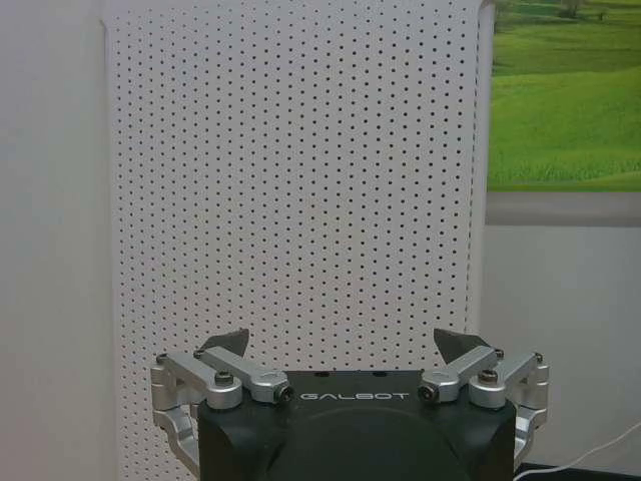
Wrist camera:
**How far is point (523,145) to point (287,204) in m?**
0.733 m

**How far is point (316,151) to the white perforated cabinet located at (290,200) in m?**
0.075 m

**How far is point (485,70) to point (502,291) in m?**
0.675 m

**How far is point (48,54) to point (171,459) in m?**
0.675 m

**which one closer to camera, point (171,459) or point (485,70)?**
point (485,70)

